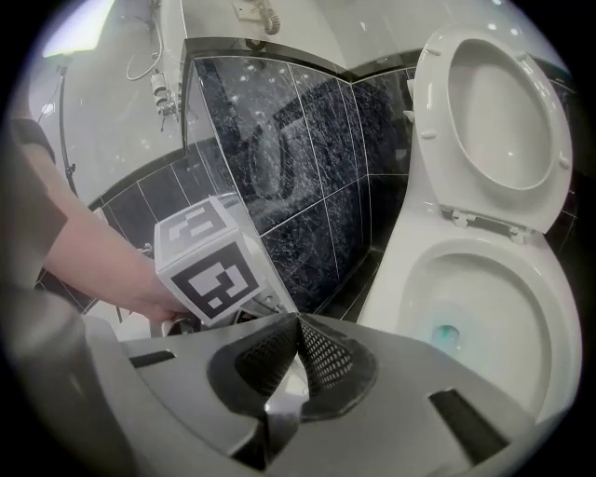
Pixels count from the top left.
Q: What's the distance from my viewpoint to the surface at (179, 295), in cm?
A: 7.6 cm
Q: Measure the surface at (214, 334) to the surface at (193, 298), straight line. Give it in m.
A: 0.038 m
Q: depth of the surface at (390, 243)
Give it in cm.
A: 22.8 cm
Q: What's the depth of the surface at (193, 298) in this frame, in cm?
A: 8.4 cm
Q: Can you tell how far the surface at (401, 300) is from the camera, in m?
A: 0.141 m
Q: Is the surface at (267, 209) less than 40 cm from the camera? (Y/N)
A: Y
